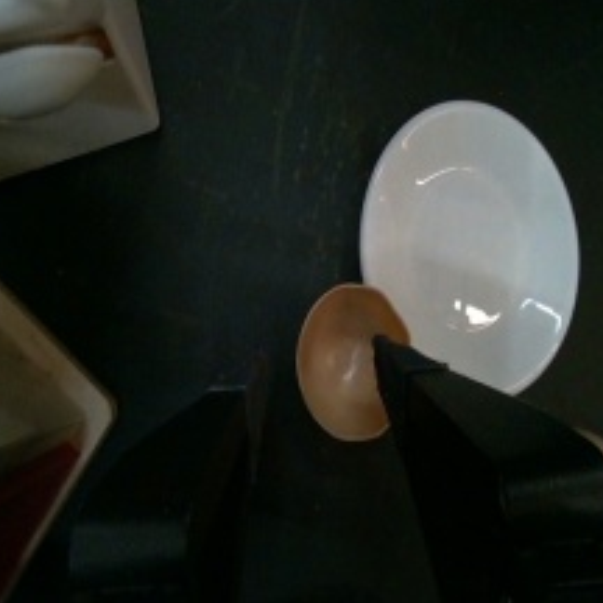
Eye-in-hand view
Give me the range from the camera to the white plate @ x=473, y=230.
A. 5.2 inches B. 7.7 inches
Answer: B.
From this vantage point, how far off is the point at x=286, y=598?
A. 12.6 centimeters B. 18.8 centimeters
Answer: B.
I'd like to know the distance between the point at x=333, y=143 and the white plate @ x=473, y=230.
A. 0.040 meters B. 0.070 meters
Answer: B.
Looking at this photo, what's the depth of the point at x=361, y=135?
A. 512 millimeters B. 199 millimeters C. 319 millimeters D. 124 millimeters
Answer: B.
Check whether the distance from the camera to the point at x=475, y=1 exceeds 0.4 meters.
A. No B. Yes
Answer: A.
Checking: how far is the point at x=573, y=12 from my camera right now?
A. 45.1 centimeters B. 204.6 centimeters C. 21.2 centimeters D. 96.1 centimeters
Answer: C.
